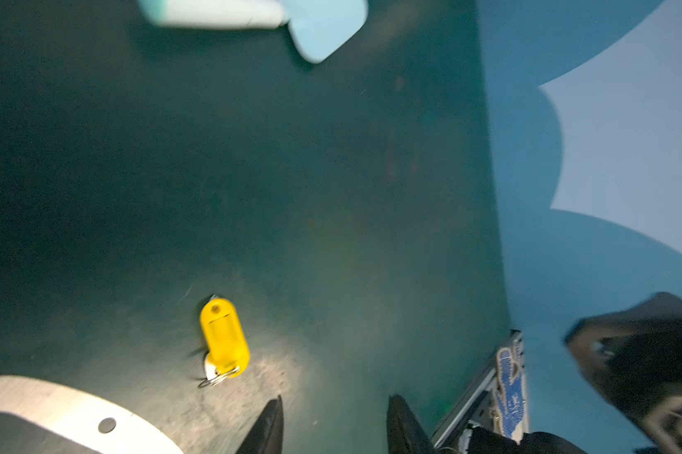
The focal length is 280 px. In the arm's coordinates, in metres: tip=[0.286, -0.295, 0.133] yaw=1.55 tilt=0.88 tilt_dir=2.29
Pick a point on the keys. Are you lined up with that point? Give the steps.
Keys: at (224, 339)
Spot straight below the gripper: (210, 351)
Gap right in the image ≈ 0.009 m
Gap up in the image ≈ 0.006 m
Image right, in the arm's axes = (cos(yaw), sin(yaw)) = (cos(1.55), sin(1.55)) = (0.021, 1.000)
Image up, in the arm's axes = (-sin(yaw), cos(yaw)) = (-1.000, 0.021)
Move = gap right * image right + gap up * image up = 0.009 * (0.021, 1.000) + 0.006 * (-1.000, 0.021) = (-0.006, 0.009) m
Goal = tip + move = (0.286, -0.295) + (-0.006, 0.009) = (0.280, -0.286) m
Distance to move = sqrt((-0.006)^2 + 0.009^2) = 0.011 m
Lined up (within 0.02 m)? 0.011 < 0.02, so yes
